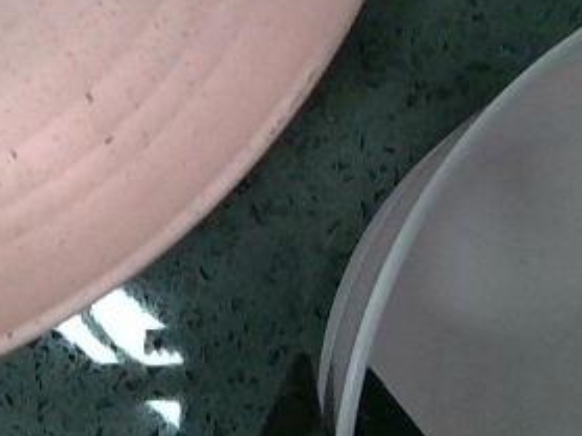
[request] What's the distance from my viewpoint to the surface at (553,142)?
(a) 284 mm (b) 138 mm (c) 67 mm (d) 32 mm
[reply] b
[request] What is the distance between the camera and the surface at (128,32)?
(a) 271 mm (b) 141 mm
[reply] b
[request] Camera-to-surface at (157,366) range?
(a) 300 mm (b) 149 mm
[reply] b
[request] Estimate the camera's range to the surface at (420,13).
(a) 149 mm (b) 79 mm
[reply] a
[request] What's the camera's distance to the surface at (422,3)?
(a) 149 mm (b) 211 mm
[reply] a
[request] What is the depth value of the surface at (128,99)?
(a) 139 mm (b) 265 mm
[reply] a
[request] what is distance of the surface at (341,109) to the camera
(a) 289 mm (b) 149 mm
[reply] b
